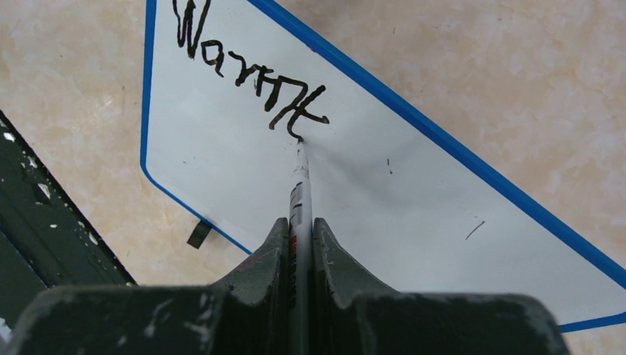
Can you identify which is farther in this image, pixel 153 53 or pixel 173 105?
pixel 173 105

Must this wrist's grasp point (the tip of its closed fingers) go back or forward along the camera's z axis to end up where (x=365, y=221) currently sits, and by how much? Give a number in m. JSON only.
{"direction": "forward", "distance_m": 0.059}

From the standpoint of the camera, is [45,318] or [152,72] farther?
[152,72]

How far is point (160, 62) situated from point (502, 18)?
33.1cm

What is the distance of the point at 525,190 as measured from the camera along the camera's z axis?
334 millimetres

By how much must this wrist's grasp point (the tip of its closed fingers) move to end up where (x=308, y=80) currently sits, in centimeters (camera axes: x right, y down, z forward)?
(0.1, -7.0, 0.9)

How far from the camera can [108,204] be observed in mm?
314

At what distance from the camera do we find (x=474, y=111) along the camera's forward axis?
328mm

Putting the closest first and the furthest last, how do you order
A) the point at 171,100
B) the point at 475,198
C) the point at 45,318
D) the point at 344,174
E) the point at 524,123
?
1. the point at 45,318
2. the point at 475,198
3. the point at 344,174
4. the point at 171,100
5. the point at 524,123

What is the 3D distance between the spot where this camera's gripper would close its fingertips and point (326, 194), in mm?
60

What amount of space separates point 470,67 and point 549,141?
0.379ft

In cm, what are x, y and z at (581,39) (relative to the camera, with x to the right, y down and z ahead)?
(28.0, -14.6, 33.0)

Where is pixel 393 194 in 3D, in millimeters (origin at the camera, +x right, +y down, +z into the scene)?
(46, 8, 184)

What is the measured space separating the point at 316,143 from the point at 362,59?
176mm

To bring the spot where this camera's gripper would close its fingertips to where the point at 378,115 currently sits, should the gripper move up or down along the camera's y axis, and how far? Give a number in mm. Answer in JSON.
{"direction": "up", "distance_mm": 52}

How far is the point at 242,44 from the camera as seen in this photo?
6.31 inches

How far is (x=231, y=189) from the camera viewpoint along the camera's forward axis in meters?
0.251

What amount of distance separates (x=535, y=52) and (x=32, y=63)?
0.505m

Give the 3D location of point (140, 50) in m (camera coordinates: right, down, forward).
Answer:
(-0.170, -0.127, 0.310)

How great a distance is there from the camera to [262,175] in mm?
223

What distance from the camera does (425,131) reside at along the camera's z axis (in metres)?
0.150

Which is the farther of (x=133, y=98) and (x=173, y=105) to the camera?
(x=133, y=98)

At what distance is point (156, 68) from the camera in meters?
0.197

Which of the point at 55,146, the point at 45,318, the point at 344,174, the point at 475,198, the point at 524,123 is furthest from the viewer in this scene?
the point at 524,123

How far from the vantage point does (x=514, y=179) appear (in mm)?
333

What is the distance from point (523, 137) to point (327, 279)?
1.125ft

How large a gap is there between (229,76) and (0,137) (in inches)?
11.25
